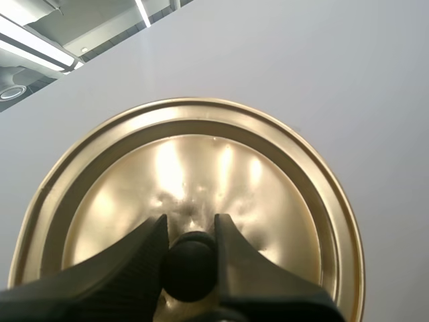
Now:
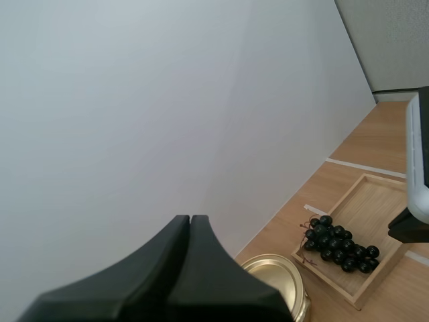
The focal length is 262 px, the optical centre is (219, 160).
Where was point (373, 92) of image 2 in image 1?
out of view
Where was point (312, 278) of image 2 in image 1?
out of view
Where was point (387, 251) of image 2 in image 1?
out of view
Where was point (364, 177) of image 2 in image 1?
out of view
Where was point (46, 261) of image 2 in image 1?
out of view
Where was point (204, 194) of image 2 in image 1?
out of view
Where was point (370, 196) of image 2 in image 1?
out of view
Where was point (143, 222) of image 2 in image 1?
out of view
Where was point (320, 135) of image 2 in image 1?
out of view
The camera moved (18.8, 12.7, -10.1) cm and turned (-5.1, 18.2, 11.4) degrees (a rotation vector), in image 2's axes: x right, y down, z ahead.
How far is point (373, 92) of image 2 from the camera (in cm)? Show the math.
Same point in image 1: out of view, so can't triangulate
Estimated depth ≈ 81.4 cm
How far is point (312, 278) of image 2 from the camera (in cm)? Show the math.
Same point in image 1: out of view, so can't triangulate
Estimated depth ≈ 52.7 cm
